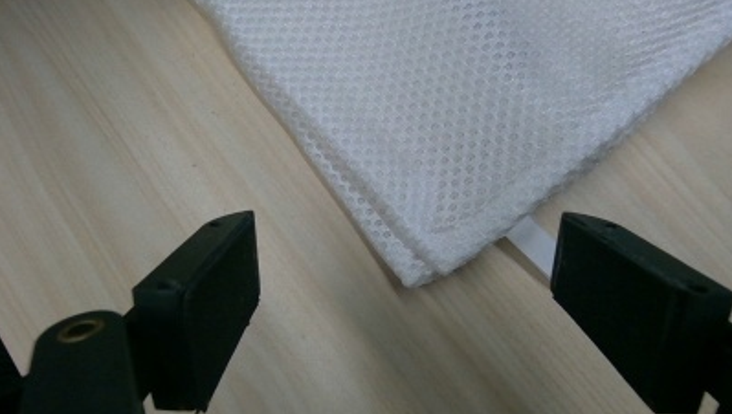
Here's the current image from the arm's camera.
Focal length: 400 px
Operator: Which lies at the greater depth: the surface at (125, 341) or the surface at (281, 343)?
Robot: surface at (281, 343)
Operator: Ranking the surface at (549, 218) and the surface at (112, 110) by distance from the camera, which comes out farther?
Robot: surface at (112, 110)
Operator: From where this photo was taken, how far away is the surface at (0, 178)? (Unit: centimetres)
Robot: 16.1
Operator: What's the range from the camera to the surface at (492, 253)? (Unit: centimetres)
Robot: 13.5
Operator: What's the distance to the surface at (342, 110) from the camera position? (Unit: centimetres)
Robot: 14.7
